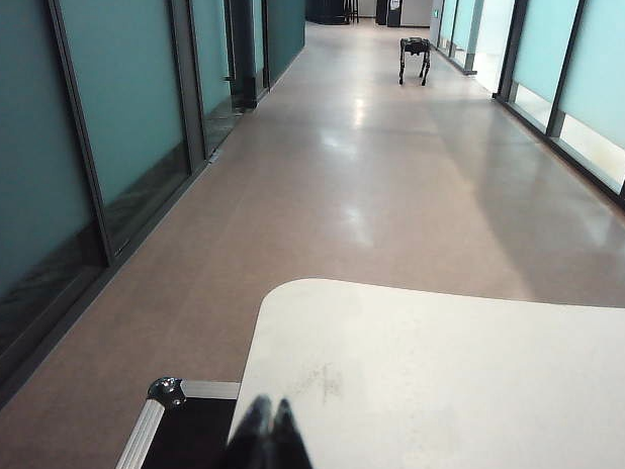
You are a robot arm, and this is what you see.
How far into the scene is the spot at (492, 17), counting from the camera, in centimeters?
520.4 cm.
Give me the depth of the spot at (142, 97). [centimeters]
214.1 cm.
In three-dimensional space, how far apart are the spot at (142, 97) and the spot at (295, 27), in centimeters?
463.7 cm.
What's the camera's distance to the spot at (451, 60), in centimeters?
656.7 cm.
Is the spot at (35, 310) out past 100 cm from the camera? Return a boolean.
True
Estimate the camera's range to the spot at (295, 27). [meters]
6.208 m.
